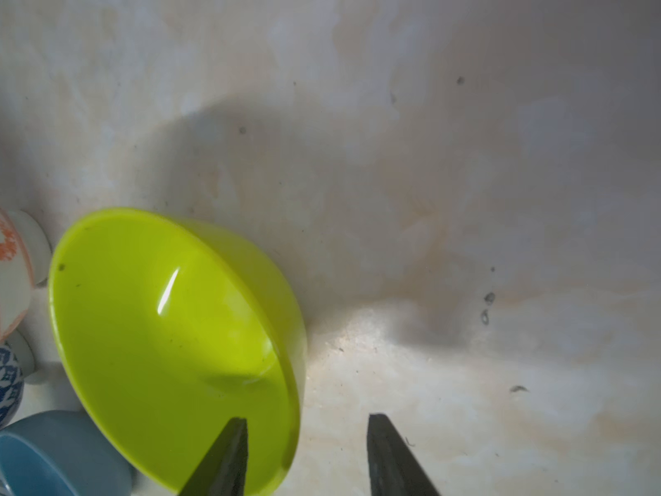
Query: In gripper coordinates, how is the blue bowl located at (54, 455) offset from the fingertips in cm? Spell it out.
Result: sixteen centimetres to the left, ten centimetres down, four centimetres forward
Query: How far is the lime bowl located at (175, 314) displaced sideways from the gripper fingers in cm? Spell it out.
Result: seven centimetres to the left
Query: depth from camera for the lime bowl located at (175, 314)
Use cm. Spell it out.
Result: fourteen centimetres
